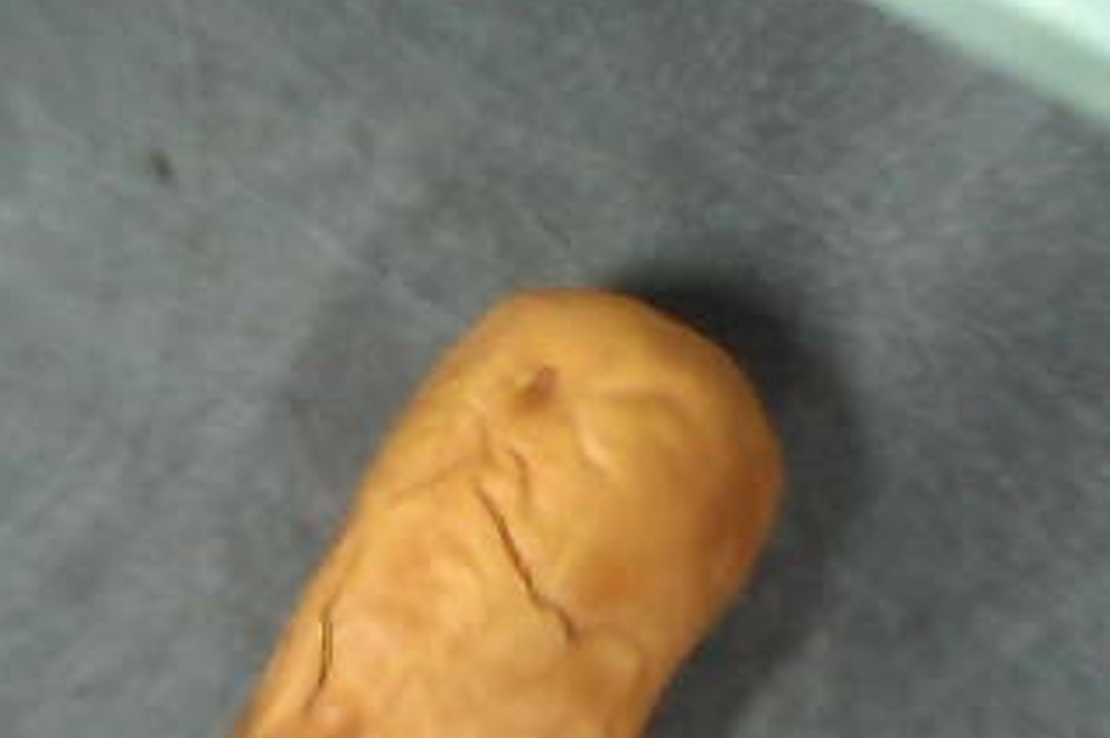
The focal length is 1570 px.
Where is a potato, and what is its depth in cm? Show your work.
Position in the image: (569, 498)
Edges: (334, 544), (638, 731)
Size in pixels = √((638 − 334)² + (731 − 544)²) = 357 px
Real size ≈ 4.2 cm
Distance = focal length × real size ÷ size in pixels = 1570 × 4.2 ÷ 357 = 18.5 cm
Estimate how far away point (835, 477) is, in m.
0.217
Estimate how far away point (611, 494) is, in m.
0.180
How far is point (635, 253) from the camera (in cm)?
22.5
